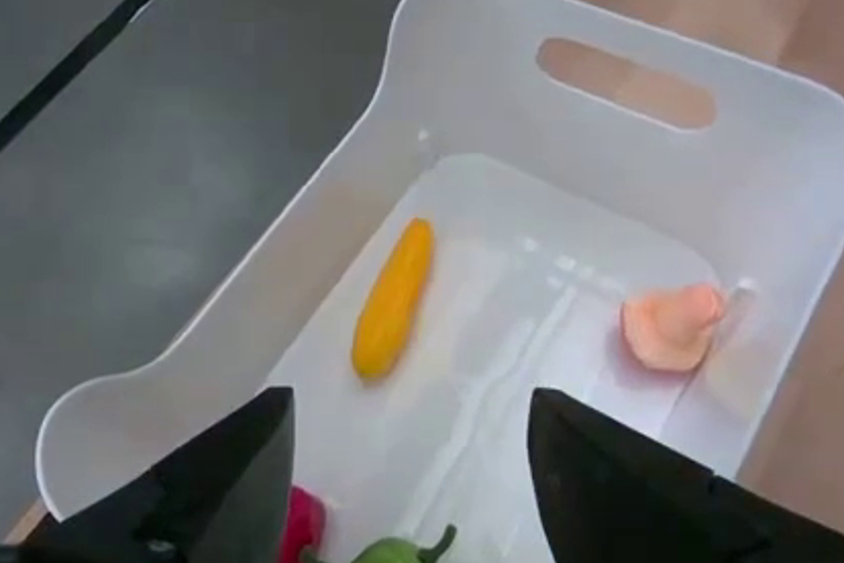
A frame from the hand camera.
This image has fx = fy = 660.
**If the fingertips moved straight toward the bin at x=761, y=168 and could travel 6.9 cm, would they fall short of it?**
Yes

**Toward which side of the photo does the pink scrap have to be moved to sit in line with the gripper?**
Left

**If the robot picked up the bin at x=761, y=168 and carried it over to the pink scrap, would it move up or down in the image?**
Down

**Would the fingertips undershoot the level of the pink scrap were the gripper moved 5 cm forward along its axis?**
Yes

